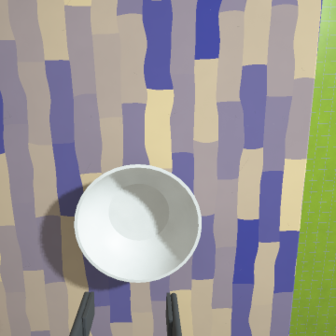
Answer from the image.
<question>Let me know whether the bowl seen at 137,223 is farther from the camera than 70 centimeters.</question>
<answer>Nope</answer>
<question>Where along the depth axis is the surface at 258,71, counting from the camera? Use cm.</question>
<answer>It's about 29.5 centimeters away.</answer>
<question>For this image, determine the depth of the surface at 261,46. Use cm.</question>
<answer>Around 29.0 centimeters.</answer>
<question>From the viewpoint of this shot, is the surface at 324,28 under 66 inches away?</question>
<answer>Yep</answer>
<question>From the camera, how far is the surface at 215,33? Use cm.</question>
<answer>I'd estimate 28.4 centimeters.</answer>
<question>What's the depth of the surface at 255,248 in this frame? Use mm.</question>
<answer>Roughly 340 millimeters from the viewpoint.</answer>
